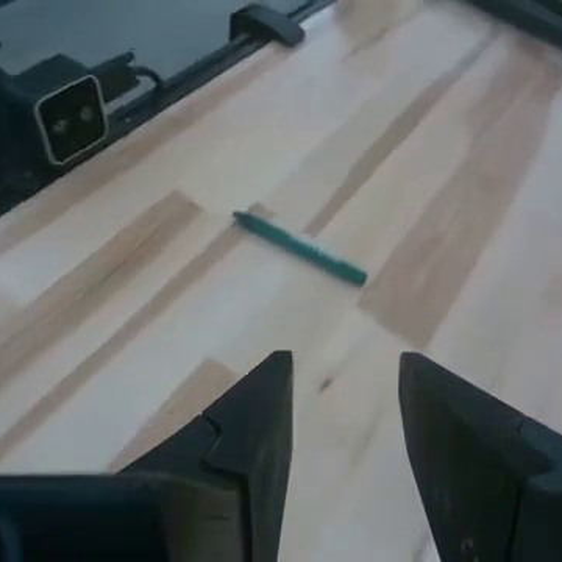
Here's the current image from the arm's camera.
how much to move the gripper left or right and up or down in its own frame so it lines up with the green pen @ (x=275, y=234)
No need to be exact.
1in left, 1in down
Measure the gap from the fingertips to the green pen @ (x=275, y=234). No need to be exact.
8in
